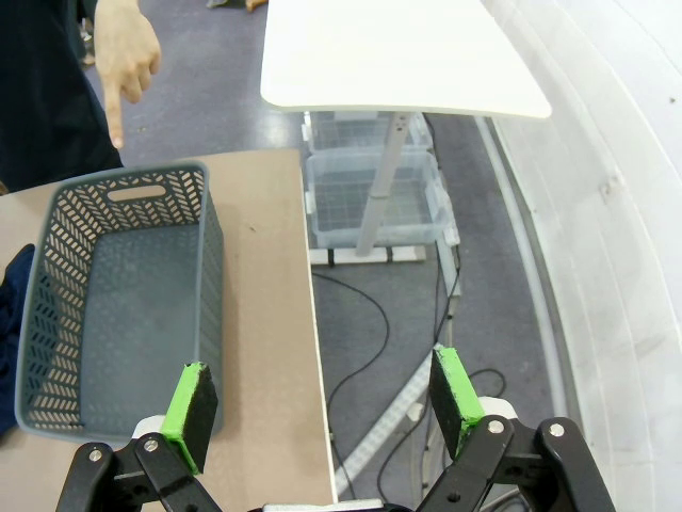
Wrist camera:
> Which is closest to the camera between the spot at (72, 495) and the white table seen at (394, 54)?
the spot at (72, 495)
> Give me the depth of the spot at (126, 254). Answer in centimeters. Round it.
approximately 49 centimetres
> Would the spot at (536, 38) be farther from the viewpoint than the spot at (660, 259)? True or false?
true
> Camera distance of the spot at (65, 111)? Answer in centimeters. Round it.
approximately 56 centimetres
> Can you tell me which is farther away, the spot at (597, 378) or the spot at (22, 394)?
the spot at (597, 378)
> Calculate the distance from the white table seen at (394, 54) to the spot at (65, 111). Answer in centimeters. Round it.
approximately 66 centimetres
